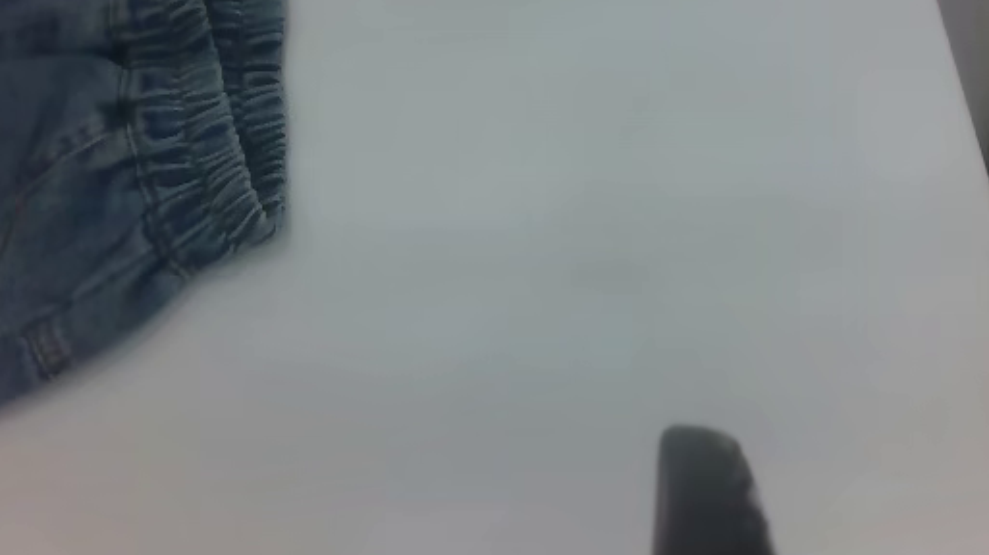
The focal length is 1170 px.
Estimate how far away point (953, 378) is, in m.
0.45
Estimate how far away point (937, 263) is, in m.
0.47
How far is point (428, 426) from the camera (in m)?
0.44
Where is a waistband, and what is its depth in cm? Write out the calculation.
Pixel: (211, 49)
Edges: (121, 51), (279, 56)
Size in the image = sqrt((279 - 121)**2 + (56 - 51)**2) = 158 px
True size ~ 6.9 cm
Distance = focal length * true size / size in the image = 1170 * 6.9 / 158 = 51.1 cm
